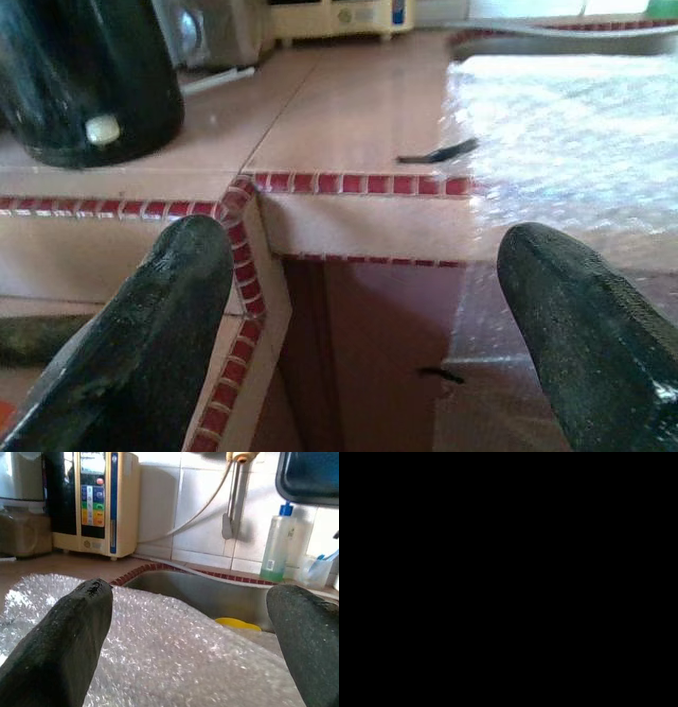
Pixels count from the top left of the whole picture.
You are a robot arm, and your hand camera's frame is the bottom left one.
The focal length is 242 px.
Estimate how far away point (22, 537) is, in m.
0.59
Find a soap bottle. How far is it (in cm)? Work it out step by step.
Pixel: (275, 551)
Opposite edges: (270, 580), (288, 502)
Size in pixels = sqrt((288 - 270)^2 + (580 - 502)^2) = 80 px
Actual size ≈ 20.2 cm
Distance = focal length * actual size / size in pixels = 242 * 20.2 / 80 = 61.1 cm
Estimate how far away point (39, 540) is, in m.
0.63
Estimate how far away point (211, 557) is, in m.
0.73
